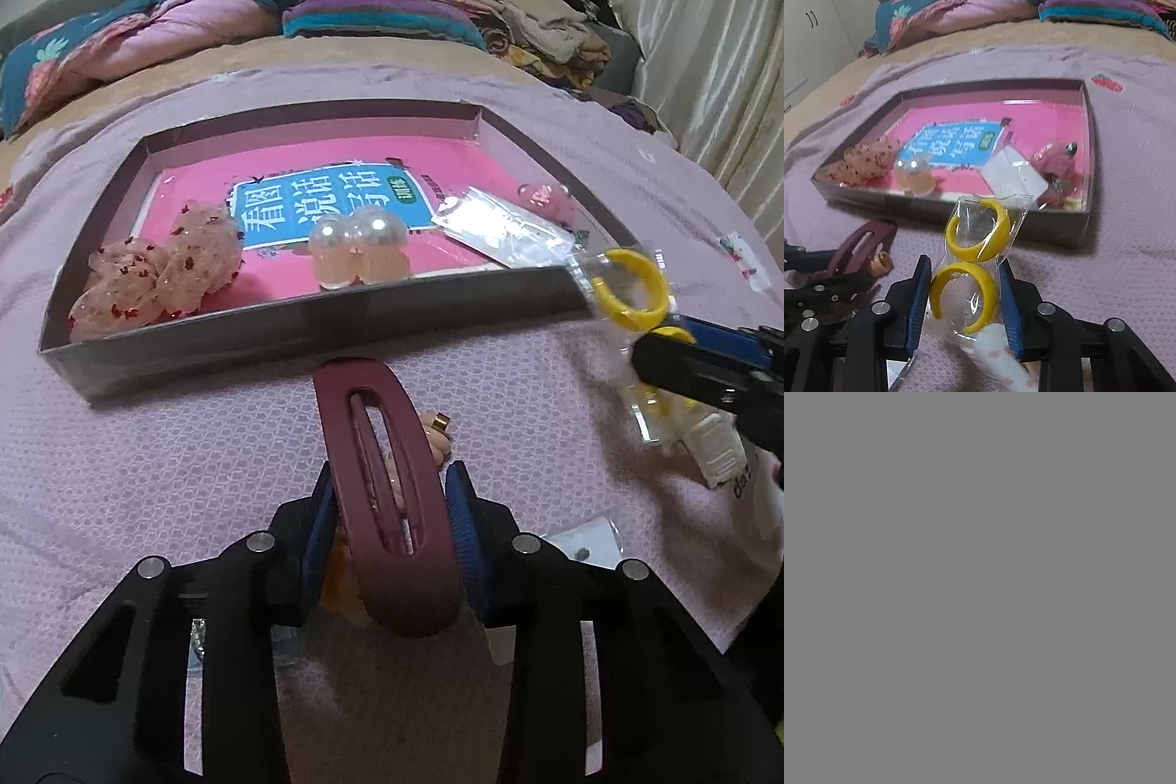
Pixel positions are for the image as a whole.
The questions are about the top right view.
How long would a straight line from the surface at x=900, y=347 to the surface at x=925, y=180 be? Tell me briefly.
The real-world distance between the surface at x=900, y=347 and the surface at x=925, y=180 is approximately 6.5 inches.
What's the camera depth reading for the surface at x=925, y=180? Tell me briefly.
Relative to the camera, the surface at x=925, y=180 sits at a depth of 8.3 inches.
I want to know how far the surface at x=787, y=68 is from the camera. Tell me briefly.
Along the camera's viewing axis, the surface at x=787, y=68 is 59.9 inches out.
